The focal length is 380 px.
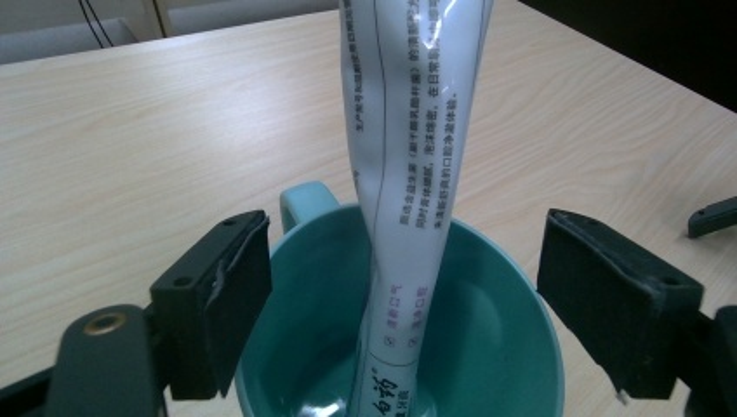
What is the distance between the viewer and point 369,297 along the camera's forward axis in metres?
0.109

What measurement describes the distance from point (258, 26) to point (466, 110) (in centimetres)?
39.1

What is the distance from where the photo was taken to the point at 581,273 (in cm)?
8.2

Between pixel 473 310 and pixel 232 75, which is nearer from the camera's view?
pixel 473 310

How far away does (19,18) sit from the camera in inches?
41.41

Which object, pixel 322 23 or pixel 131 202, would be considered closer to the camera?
pixel 131 202

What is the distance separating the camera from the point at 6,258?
0.203 metres

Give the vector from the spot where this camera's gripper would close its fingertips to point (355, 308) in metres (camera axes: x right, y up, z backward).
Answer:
(-0.015, -0.036, -0.051)

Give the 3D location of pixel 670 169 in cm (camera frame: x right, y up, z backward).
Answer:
(27.0, 3.5, -33.5)

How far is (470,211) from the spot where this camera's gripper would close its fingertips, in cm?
16.9

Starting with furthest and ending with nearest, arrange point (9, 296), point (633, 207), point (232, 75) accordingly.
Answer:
point (232, 75) → point (633, 207) → point (9, 296)

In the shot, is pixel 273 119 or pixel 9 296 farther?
pixel 273 119

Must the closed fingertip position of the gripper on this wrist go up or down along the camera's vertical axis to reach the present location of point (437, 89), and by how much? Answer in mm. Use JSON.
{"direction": "up", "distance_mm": 33}

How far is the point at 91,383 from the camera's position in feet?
0.163

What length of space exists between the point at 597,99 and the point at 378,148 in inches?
15.79

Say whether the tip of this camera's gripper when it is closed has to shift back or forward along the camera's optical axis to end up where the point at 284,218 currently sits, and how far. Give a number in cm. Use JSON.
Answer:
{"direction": "forward", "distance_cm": 3.2}

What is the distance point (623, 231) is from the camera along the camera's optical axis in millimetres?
276

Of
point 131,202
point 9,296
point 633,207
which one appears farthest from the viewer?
point 633,207

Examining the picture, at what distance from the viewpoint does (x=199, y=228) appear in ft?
0.760

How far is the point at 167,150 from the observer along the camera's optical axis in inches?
10.66

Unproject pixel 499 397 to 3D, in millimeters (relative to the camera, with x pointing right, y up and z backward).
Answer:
(43, -62, -123)

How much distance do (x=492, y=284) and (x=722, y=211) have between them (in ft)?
0.799

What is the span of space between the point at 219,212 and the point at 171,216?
0.095 ft

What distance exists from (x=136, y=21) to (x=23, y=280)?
4.480 ft

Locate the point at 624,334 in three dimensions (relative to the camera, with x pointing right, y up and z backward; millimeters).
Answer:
(47, -23, -69)

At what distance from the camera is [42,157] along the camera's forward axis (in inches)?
9.91

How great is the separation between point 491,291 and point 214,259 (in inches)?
3.73
